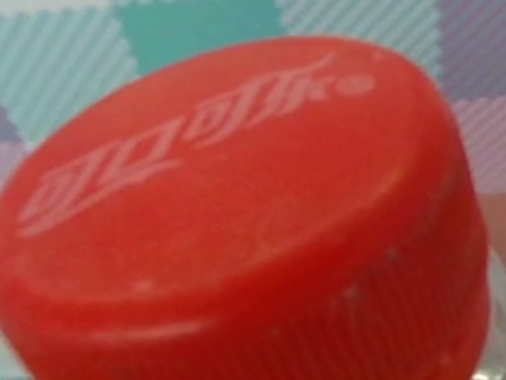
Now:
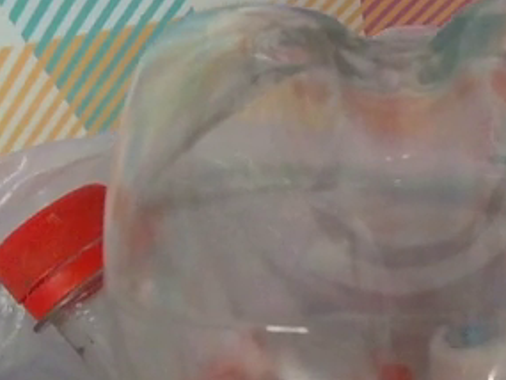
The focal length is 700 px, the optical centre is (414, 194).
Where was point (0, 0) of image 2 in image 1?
hidden
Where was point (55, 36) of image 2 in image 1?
hidden
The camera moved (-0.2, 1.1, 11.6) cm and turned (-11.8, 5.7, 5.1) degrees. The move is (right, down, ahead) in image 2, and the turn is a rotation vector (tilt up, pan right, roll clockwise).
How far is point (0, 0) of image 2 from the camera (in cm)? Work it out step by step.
Same point in image 1: hidden, so can't triangulate
Depth by eye ≈ 33.3 cm
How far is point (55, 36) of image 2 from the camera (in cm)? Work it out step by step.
Same point in image 1: hidden, so can't triangulate
Depth by eye ≈ 35.7 cm
